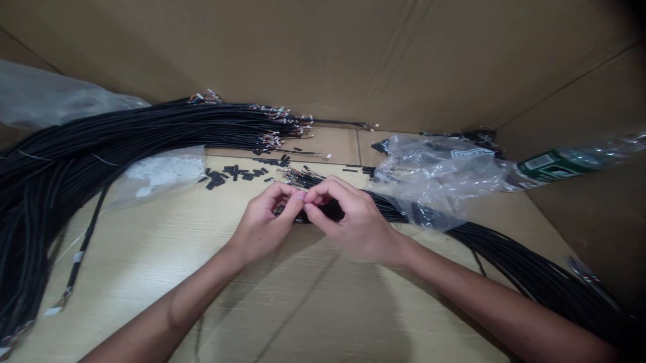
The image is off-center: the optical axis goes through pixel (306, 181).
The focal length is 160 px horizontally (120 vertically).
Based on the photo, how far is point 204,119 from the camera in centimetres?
35.3

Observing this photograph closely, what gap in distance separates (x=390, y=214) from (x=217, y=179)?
36.5 centimetres

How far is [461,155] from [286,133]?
368 millimetres

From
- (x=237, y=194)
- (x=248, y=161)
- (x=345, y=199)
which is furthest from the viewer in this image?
(x=248, y=161)

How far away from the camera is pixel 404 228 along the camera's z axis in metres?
0.292

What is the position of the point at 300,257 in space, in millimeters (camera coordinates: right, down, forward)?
(-9, 165, 260)

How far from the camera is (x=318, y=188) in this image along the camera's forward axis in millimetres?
203

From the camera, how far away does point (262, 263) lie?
254mm

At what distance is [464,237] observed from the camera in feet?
0.892

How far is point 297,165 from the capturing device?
0.380 m

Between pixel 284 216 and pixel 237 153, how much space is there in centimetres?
28.1

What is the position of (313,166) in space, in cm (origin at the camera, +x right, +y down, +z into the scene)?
(1.8, -4.6, 38.0)

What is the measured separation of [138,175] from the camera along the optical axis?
356 mm

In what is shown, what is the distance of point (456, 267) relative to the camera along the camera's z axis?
0.599 feet

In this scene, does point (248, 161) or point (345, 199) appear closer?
point (345, 199)

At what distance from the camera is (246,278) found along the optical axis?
0.244m

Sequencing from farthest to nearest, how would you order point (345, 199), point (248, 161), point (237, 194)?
point (248, 161), point (237, 194), point (345, 199)

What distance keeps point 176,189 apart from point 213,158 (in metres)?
0.120

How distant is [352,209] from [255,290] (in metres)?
0.220

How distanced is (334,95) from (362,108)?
0.280 feet

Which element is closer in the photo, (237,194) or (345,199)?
(345,199)

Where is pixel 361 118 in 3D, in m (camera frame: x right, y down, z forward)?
(0.147, -0.222, 0.423)
